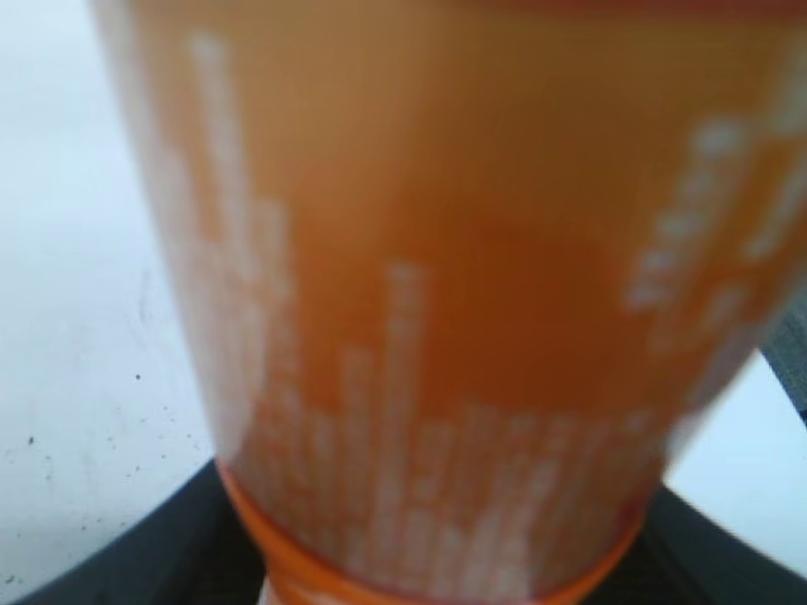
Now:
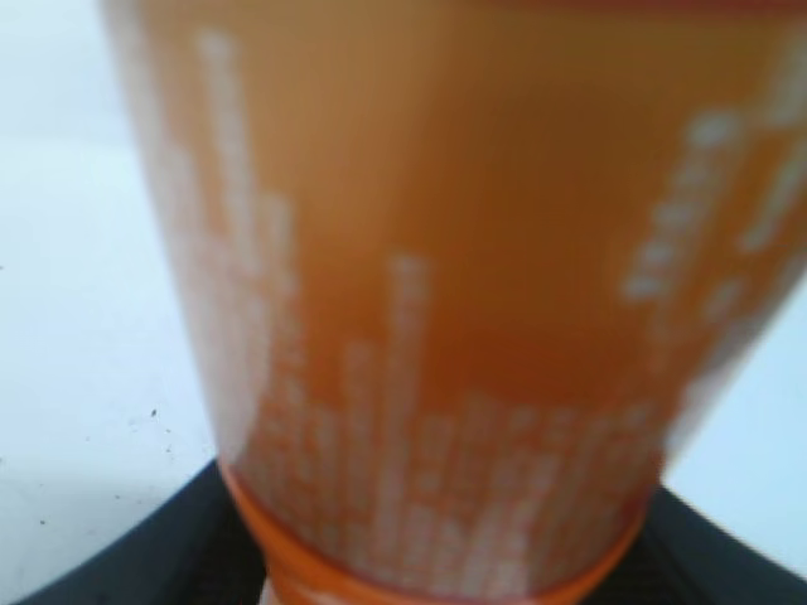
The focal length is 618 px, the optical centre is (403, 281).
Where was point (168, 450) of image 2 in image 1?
[48, 478]
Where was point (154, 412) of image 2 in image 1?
[31, 440]
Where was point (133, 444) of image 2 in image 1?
[9, 476]
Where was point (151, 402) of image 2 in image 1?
[28, 430]
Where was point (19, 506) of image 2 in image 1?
out of view
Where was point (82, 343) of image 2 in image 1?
out of view
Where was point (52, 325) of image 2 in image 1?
out of view
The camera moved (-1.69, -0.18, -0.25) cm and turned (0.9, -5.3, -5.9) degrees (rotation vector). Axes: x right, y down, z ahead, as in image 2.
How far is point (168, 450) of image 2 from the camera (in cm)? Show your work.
In image 1: (48, 478)
Lens distortion: small
Without the rotation = (48, 478) rotated by (-0.9, 5.3, 5.9) degrees = (101, 446)
Shift in x = 101 - 168 = -67 px
Pixels from centre = 101 - 403 = -302 px
Depth = (focal length × move right - pixels from centre × move ahead) / shift = (618 × (-1.69) - (-302) × (-0.25)) / (-67) = (-1044.42 - 75.5) / (-67) = -1119.92 / (-67) = 16.7 cm
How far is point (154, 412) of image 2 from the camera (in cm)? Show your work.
In image 1: (31, 440)
Lens distortion: small
Without the rotation = (31, 440) rotated by (-0.9, 5.3, 5.9) degrees = (90, 408)
Shift in x = 90 - 154 = -64 px
Pixels from centre = 90 - 403 = -313 px
Depth = (focal length × move right - pixels from centre × move ahead) / shift = (618 × (-1.69) - (-313) × (-0.25)) / (-64) = (-1044.42 - 78.25) / (-64) = -1122.67 / (-64) = 17.5 cm
